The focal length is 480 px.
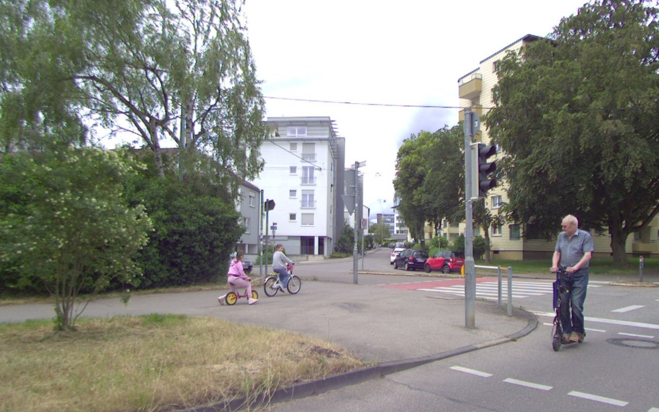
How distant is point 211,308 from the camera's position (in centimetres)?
999

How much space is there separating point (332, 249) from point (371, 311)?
59325 millimetres

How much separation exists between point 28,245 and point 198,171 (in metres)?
11.3

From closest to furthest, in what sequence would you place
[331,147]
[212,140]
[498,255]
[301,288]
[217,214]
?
[301,288] → [217,214] → [212,140] → [498,255] → [331,147]

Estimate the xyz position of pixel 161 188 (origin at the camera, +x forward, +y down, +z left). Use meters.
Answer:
(14.98, -0.54, 5.27)

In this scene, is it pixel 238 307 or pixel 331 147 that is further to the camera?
pixel 331 147

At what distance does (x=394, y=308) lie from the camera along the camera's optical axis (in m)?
9.90

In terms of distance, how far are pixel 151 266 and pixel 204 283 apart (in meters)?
2.19

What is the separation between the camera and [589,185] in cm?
2877

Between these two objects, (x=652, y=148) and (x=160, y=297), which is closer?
(x=160, y=297)

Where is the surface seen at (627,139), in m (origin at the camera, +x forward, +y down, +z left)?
(25.64, -3.33, -15.59)

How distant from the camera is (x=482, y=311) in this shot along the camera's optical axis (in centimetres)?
942

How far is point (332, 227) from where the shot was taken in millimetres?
69015

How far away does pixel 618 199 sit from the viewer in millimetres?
28788

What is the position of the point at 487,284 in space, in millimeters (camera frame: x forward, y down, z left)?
(17772, 2800, -5846)

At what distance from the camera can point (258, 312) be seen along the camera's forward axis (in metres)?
9.51

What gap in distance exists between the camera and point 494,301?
1125cm

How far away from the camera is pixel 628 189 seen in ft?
91.8

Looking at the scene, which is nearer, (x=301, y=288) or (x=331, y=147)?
(x=301, y=288)

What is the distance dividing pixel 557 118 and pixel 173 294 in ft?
77.2

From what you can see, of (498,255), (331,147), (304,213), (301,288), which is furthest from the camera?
(331,147)

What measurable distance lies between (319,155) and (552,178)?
34.0 m

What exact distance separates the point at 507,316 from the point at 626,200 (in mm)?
28010
